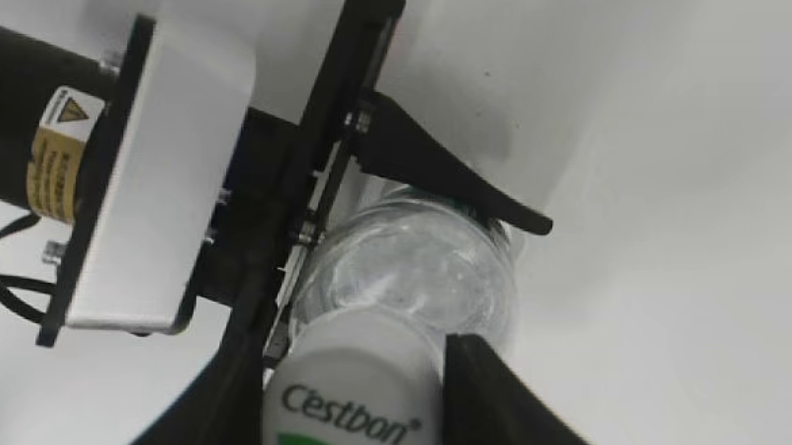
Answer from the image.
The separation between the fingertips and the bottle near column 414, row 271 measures 40 mm.
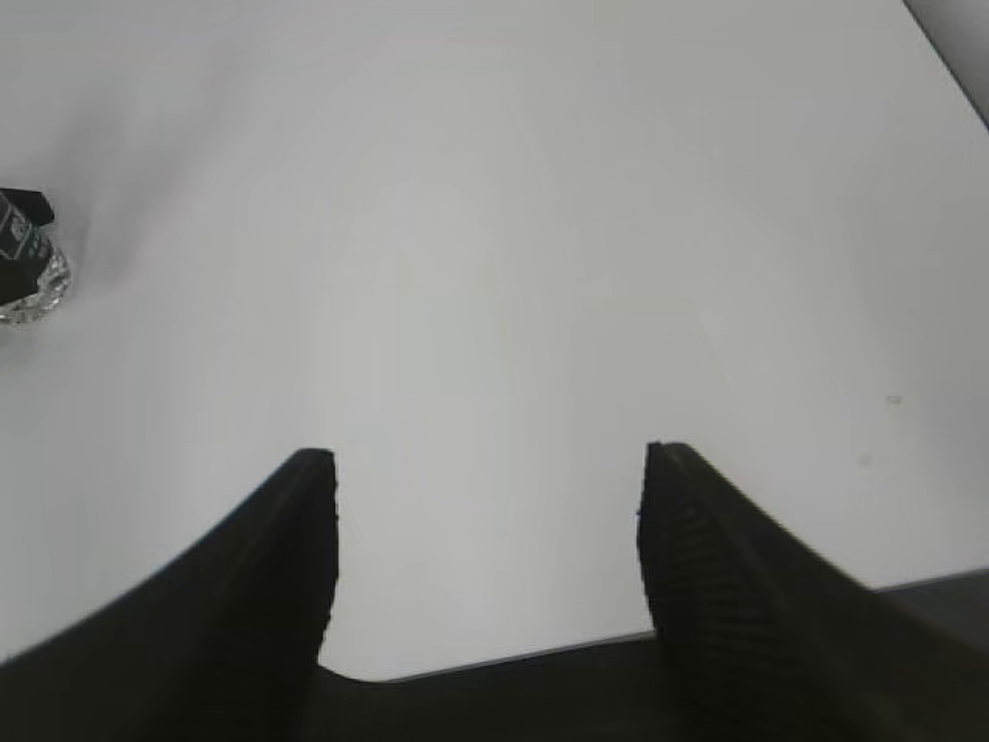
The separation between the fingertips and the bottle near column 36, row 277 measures 446 mm.
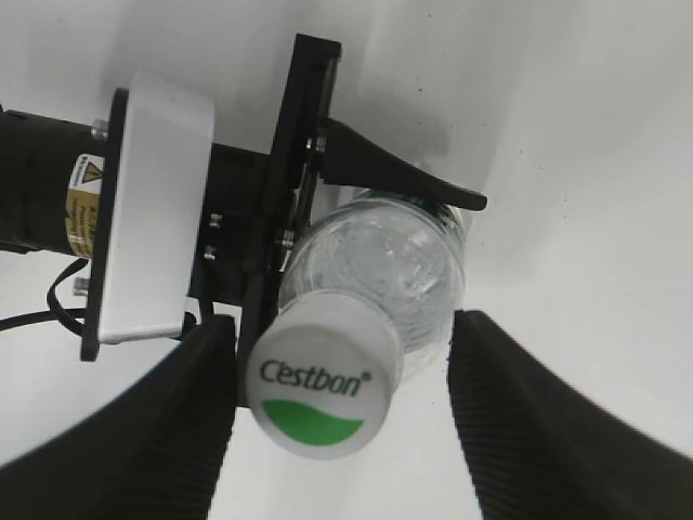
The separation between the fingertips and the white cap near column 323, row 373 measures 25 mm.
